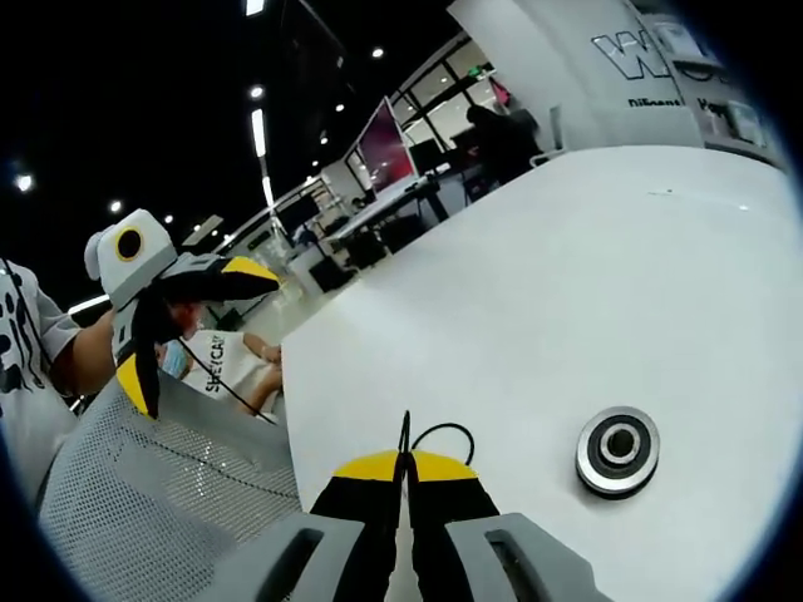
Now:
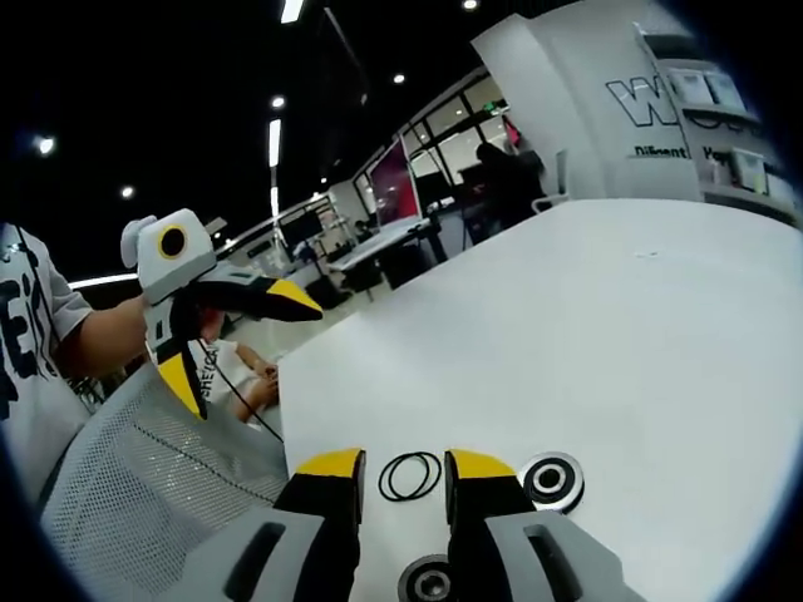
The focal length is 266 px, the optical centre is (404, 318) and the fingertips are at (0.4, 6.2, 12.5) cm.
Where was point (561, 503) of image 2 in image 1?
[635, 478]
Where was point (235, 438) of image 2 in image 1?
[235, 432]
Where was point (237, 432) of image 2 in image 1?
[235, 424]
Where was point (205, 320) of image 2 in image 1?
[181, 316]
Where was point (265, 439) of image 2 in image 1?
[269, 430]
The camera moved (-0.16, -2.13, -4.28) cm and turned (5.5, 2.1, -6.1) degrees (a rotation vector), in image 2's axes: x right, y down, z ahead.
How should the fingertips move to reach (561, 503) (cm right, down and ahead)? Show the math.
Same point in image 1: (635, 478)
Lens distortion: too large to triangulate
Depth: about 9.9 cm
Right of the camera: about 8.5 cm
Down from the camera: about 10.0 cm
Offset = (right, down, depth) - fingertips = (8.5, 10.0, 9.9) - (0.4, 6.2, 12.5) = (8.1, 3.8, -2.6) cm
Between the fingers? no
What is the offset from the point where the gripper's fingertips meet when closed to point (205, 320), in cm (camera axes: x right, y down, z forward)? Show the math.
Same point in image 1: (181, 316)
Lens distortion: too large to triangulate
Depth: about 21.0 cm
Right of the camera: about -19.7 cm
Down from the camera: about 0.2 cm
Offset = (right, down, depth) - fingertips = (-19.7, 0.2, 21.0) - (0.4, 6.2, 12.5) = (-20.1, -6.0, 8.5) cm
Between the fingers? no
